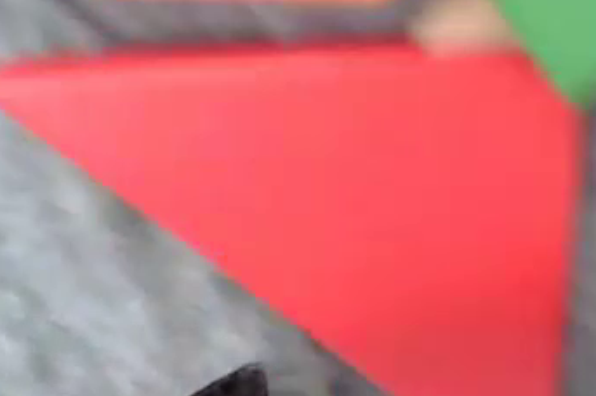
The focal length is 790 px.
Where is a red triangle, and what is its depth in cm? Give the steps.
Position in the image: (386, 190)
Edge pixels: (258, 295), (435, 56)
Span in pixels = sqrt((435 - 258)^2 + (295 - 56)^2) = 297 px
Actual span ≈ 3.9 cm
Depth = focal length * actual span / span in pixels = 790 * 3.9 / 297 = 10.4 cm
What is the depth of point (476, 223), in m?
0.10
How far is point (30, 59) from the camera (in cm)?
10.1
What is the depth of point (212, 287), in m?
0.12
